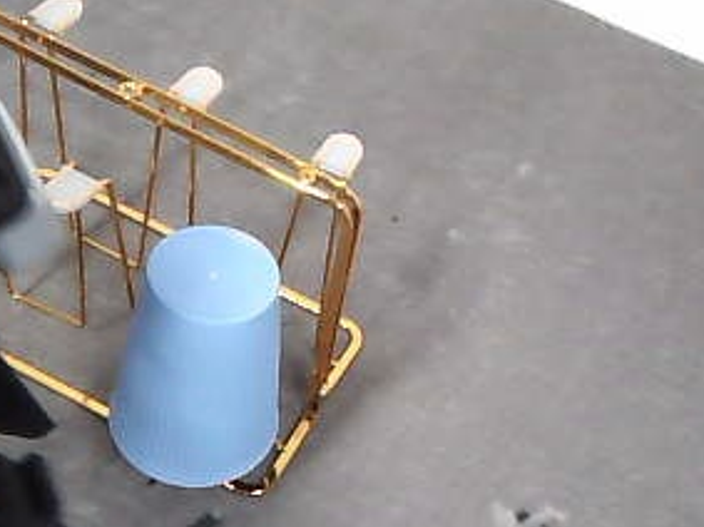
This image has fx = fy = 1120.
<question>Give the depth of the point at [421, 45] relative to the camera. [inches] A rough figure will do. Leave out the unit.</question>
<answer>32</answer>
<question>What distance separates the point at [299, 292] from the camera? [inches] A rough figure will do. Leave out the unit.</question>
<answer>26</answer>
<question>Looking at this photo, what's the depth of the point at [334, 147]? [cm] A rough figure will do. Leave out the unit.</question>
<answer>53</answer>
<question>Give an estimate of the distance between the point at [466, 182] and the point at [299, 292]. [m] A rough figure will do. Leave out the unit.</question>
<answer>0.15</answer>
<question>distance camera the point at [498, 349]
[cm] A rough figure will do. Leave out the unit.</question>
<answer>65</answer>
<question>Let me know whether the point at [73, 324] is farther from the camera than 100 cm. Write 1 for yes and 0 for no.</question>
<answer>0</answer>
